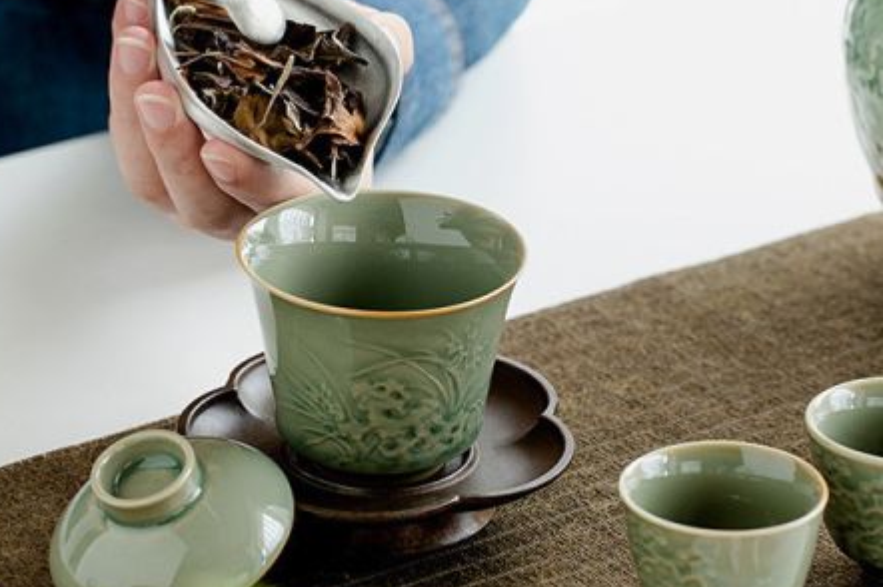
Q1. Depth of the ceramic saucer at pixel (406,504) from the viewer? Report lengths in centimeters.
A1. roughly 92.3 cm

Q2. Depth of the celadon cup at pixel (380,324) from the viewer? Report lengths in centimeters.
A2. roughly 90.0 cm

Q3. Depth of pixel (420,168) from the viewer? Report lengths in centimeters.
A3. roughly 122.6 cm

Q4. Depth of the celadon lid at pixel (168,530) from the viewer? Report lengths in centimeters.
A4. roughly 89.3 cm

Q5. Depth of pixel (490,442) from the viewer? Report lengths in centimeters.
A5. roughly 96.1 cm

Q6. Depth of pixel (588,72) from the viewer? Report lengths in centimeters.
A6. roughly 133.3 cm

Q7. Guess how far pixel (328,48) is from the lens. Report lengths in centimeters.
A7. roughly 103.9 cm

